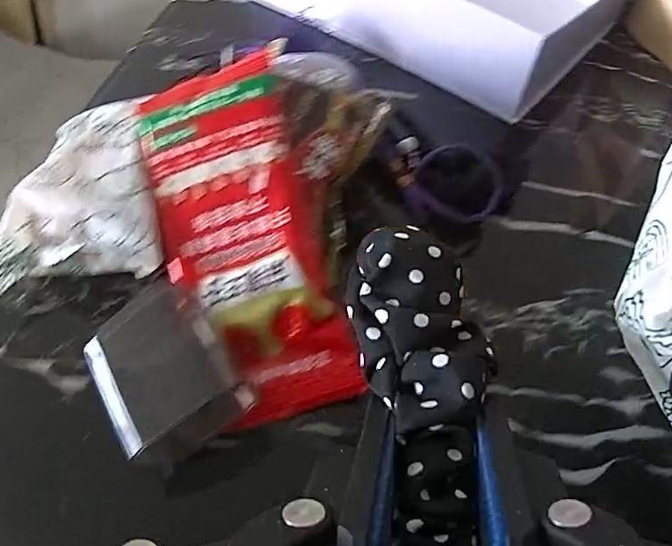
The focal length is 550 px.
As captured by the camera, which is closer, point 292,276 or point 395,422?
point 395,422

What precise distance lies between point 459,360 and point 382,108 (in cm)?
14.9

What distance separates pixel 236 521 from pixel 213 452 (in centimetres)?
2.6

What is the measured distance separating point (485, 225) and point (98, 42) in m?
0.898

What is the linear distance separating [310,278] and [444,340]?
8.6 cm

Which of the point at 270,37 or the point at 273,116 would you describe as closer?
the point at 273,116

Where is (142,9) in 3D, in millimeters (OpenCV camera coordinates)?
(-345, -436, 809)

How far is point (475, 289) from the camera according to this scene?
0.229 m

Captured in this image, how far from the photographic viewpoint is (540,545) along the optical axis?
0.073 metres

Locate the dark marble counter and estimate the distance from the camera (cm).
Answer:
(557, 237), 24.9 cm

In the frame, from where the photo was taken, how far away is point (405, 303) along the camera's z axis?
120 millimetres

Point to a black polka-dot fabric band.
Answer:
[420,326]

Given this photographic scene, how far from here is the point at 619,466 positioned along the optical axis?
0.182 m

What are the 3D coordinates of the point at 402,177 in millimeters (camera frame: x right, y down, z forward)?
(29, -42, 235)

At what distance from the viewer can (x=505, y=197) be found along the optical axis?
262 millimetres

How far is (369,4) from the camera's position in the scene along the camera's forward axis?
0.309m

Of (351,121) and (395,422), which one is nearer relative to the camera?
(395,422)

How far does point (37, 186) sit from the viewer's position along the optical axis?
0.196 m

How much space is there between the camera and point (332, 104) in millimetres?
216
